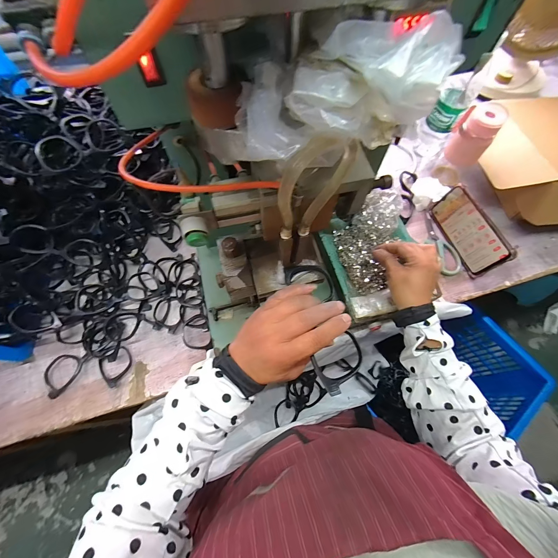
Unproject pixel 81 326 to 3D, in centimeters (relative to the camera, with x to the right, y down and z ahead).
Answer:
(-33.2, 8.1, 45.9)

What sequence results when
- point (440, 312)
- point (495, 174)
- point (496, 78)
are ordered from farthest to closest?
1. point (496, 78)
2. point (495, 174)
3. point (440, 312)

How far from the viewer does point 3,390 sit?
16.31 inches

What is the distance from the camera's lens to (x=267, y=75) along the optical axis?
0.13 m

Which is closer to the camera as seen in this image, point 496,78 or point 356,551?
point 356,551

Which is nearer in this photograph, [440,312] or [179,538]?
[179,538]

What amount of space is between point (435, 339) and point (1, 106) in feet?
2.22

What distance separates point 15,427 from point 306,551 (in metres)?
0.45

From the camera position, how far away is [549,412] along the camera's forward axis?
3.617 ft

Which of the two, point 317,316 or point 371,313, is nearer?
point 317,316

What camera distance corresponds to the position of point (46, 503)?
951 mm

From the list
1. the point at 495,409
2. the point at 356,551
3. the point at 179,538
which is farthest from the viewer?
the point at 495,409

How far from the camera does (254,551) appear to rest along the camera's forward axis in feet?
0.67

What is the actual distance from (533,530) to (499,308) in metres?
1.38

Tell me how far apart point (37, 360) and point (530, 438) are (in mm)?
1614

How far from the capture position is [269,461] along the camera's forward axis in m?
0.35

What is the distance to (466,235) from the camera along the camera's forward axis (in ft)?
1.69

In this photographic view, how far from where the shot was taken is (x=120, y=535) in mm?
228

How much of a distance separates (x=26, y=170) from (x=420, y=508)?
659 millimetres

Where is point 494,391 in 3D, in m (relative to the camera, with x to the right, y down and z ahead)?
(0.749, 0.390, 0.948)

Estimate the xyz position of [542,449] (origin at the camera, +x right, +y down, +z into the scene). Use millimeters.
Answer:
(1031, 665, 1067)

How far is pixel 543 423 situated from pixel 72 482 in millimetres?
1800

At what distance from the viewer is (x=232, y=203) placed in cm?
22.3
